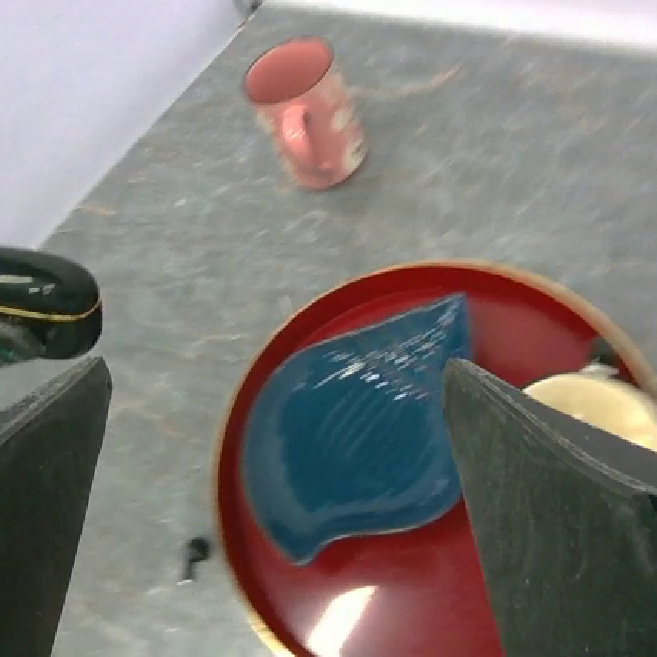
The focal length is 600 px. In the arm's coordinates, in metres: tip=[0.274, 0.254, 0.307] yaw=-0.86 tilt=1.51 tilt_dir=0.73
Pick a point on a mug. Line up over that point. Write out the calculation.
Mug: pixel (314, 148)
Spot straight below the gripper: (468, 587)
Gap right in the picture ~ -0.058 m
Gap up in the picture ~ 0.353 m
Picture right, in the arm's axes = (cos(yaw), sin(yaw)) = (cos(-0.86), sin(-0.86)) = (0.652, -0.758)
Picture up, in the arm's axes = (-sin(yaw), cos(yaw)) = (0.758, 0.652)
Move = gap right * picture right + gap up * picture up = -0.058 * (0.652, -0.758) + 0.353 * (0.758, 0.652) = (0.230, 0.274) m
New position = tip + move = (0.274, 0.254) + (0.230, 0.274) = (0.504, 0.528) m
Length of the move = sqrt(0.230**2 + 0.274**2) = 0.358 m
Already lined up (within 0.02 m)? 0.358 >= 0.02, so no
